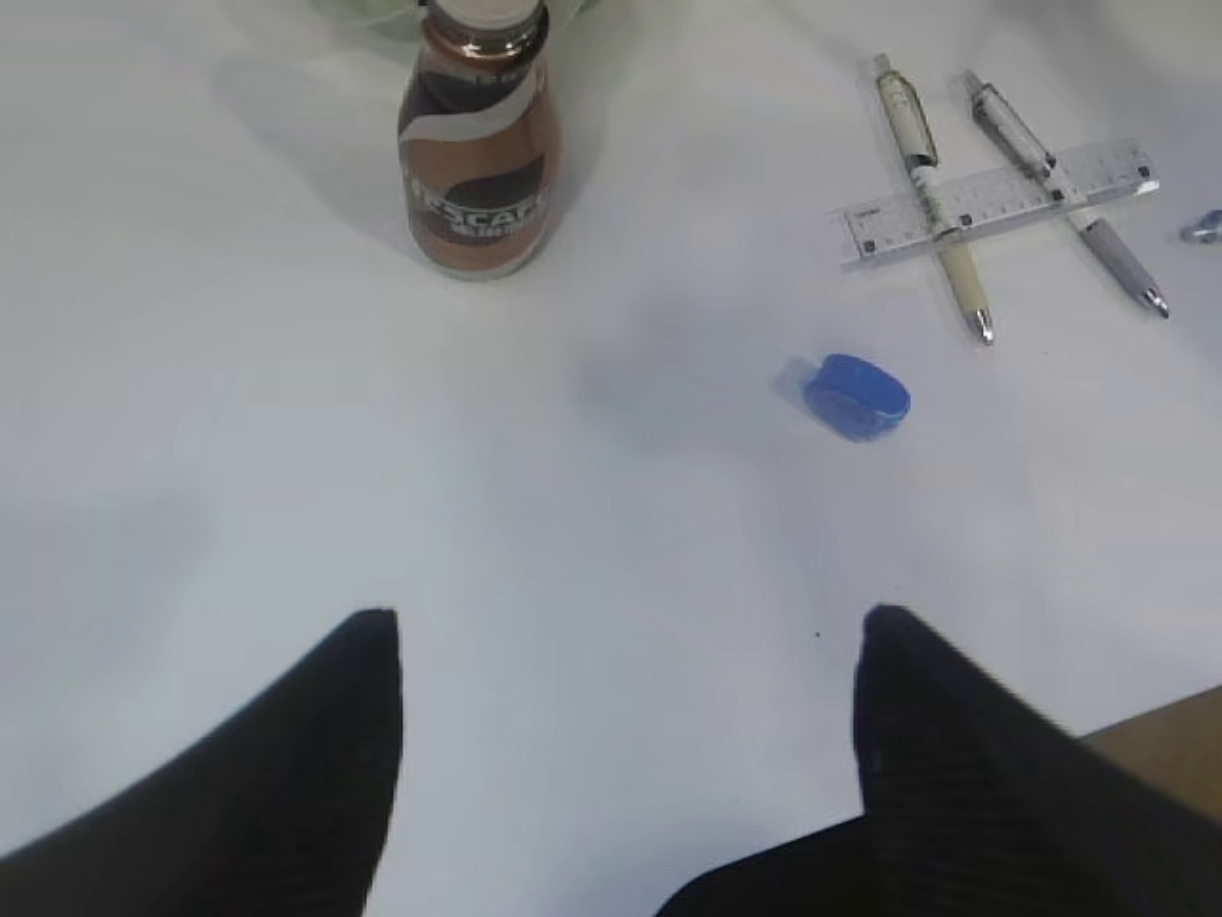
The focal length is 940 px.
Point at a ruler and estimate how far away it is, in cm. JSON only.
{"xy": [995, 201], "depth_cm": 44.1}
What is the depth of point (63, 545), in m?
0.350
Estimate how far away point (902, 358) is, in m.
0.421
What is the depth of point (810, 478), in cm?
40.1
